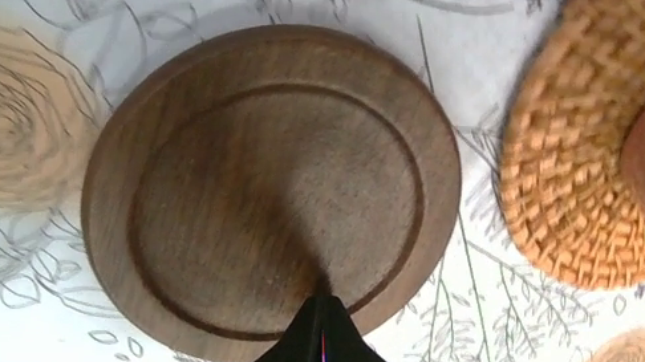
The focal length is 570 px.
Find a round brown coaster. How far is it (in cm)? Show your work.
Pixel: (271, 188)
Edge pixels: (87, 237), (454, 142)
Size in pixels = √((454 - 87)² + (237 - 142)²) = 379 px
Real size ≈ 8.6 cm
Depth = focal length × real size / size in pixels = 570 × 8.6 / 379 = 12.9 cm
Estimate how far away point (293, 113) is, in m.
0.121
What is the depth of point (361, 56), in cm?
11.9
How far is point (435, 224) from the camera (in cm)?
14.4
